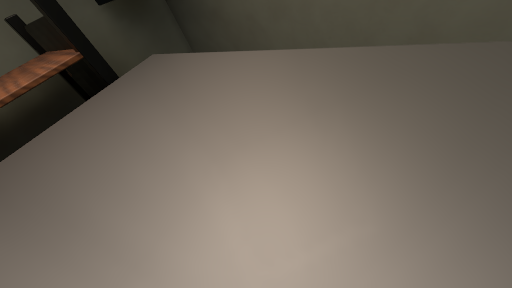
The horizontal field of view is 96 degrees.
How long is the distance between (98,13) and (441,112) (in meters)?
2.108

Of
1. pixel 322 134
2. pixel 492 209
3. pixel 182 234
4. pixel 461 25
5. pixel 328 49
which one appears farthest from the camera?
pixel 461 25

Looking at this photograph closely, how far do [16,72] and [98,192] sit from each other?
1.201 metres

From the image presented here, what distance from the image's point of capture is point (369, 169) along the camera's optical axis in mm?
304

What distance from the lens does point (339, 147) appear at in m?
0.345

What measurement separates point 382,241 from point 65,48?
1470 mm

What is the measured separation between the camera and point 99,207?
433 mm

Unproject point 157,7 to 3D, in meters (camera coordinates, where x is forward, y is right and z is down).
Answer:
(1.957, -0.825, -1.144)

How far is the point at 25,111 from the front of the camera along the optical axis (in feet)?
4.841

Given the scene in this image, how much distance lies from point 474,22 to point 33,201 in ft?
5.448

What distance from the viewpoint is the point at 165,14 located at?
79.54 inches

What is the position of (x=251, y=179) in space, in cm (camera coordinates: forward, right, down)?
(35.8, -0.7, 5.4)

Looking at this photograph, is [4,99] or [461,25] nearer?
[4,99]

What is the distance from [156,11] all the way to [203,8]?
451mm

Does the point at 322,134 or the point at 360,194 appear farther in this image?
the point at 322,134

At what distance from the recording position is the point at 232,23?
5.791 ft

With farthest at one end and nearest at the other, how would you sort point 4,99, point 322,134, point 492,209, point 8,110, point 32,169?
point 8,110 > point 4,99 > point 32,169 > point 322,134 > point 492,209

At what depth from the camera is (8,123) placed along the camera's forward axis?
56.25 inches

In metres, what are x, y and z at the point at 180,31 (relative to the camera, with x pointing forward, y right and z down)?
(2.159, -0.698, -1.040)

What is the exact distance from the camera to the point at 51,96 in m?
1.556

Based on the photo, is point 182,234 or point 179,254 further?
point 182,234

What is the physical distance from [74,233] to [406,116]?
57.5 centimetres

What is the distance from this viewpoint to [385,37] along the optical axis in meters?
1.249
